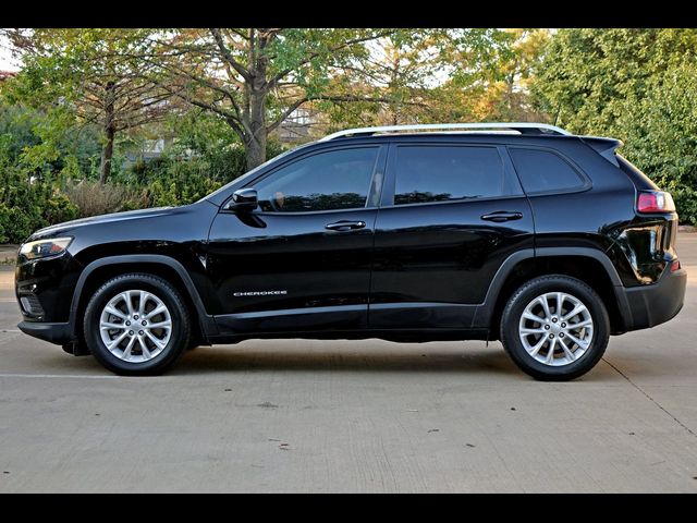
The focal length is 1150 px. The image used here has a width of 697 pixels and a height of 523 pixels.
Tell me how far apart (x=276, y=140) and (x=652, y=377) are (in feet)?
82.2

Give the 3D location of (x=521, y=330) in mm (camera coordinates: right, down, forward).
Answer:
(1267, 507, 8438)

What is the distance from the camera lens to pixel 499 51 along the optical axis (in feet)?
84.3

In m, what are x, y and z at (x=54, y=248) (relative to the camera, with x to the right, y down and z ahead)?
(-2.23, -0.10, 8.74)

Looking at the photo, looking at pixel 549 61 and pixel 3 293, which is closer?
pixel 3 293

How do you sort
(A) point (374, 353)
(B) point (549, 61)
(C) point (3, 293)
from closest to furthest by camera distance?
(A) point (374, 353) → (C) point (3, 293) → (B) point (549, 61)

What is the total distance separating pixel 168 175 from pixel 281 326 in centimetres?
1935

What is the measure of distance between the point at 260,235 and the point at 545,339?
2.23 meters

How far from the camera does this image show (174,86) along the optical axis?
85.8ft

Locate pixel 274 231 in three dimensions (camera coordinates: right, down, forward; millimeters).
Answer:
(-547, -223, 8562)

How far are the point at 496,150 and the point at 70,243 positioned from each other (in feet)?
10.8

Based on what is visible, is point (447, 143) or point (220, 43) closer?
point (447, 143)

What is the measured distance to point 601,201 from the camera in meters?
8.50

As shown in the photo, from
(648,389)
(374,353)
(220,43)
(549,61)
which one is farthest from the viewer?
(549,61)

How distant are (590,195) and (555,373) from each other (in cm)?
134

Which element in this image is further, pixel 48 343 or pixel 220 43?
pixel 220 43

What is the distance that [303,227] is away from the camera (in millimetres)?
8562

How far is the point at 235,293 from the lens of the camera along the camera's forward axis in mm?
8555

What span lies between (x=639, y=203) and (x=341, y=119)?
787 inches

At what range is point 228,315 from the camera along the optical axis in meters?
8.56

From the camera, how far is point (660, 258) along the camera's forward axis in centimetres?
855

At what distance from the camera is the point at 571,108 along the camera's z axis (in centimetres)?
4250

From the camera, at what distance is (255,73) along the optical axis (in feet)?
87.4
